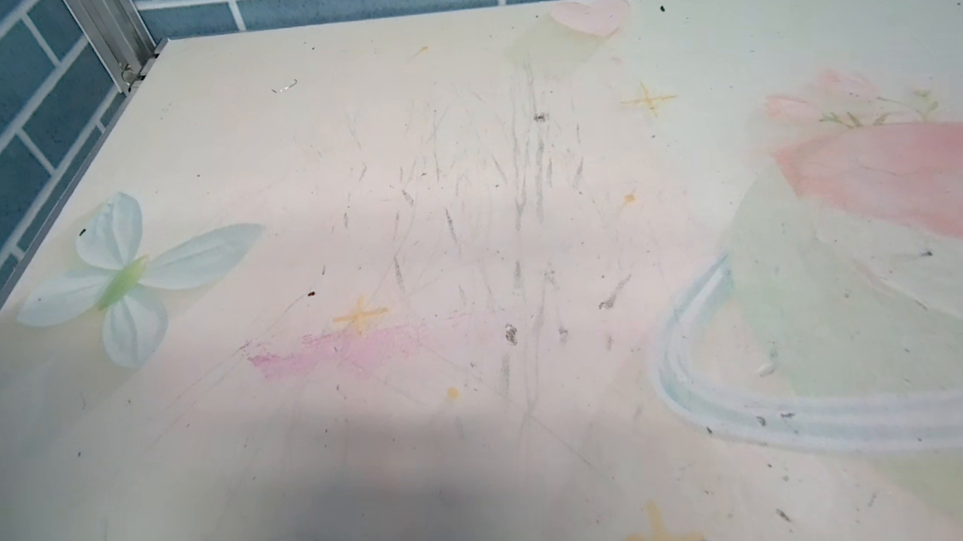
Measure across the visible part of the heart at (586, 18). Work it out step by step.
Real span ≈ 4.6 cm
Edges: (558, 22), (626, 14)
Apparent span = sqrt((626 - 558)^2 + (22 - 14)^2) = 68 px
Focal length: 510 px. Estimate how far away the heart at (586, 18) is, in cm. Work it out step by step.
Depth = focal length * real span / apparent span = 510 * 4.6 / 68 = 34.5 cm
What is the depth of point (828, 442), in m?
0.165
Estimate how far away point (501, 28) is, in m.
0.349
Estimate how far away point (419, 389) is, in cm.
19.3
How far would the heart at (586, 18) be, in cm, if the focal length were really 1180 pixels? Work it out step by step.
Depth = focal length * real span / apparent span = 1180 * 4.6 / 68 = 79.8 cm
